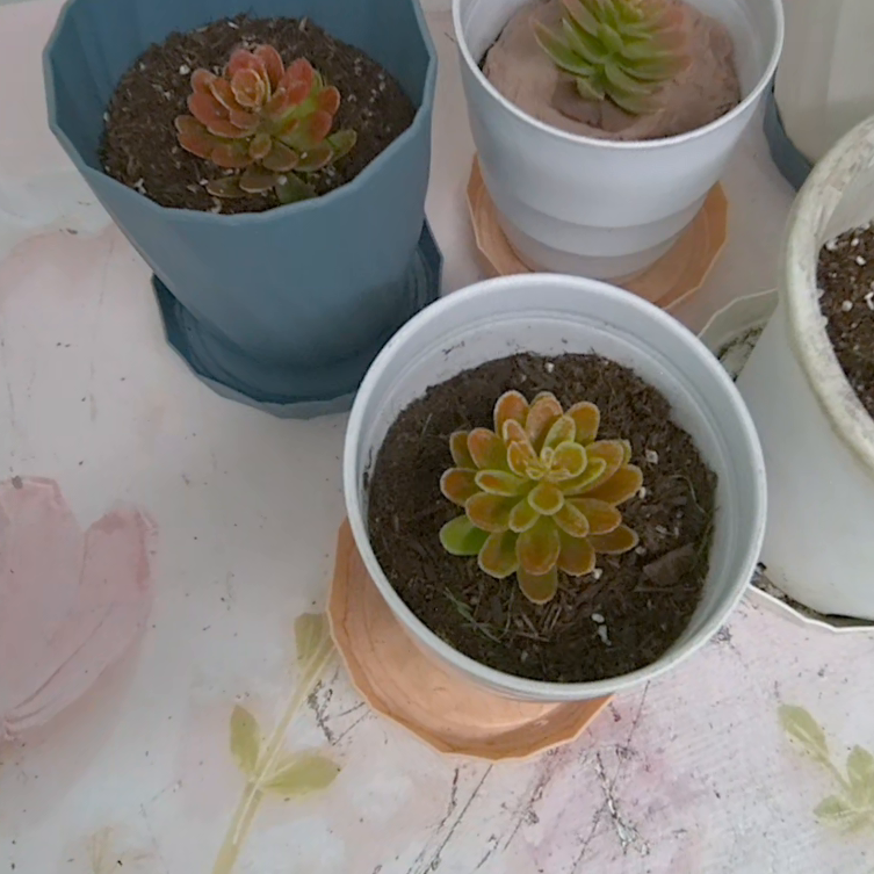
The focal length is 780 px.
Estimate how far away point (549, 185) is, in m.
0.31
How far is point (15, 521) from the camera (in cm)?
34.3
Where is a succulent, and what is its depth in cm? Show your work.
Location: (537, 483)
Edge pixels: (458, 555), (608, 440)
Apparent size = √((608 − 458)² + (555 − 440)²) = 189 px
Real size ≈ 5.9 cm
Distance from the camera = focal length × real size ÷ apparent size = 780 × 5.9 ÷ 189 = 24.3 cm
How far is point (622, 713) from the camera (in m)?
0.33
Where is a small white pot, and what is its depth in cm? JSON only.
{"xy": [537, 313], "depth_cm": 27.5}
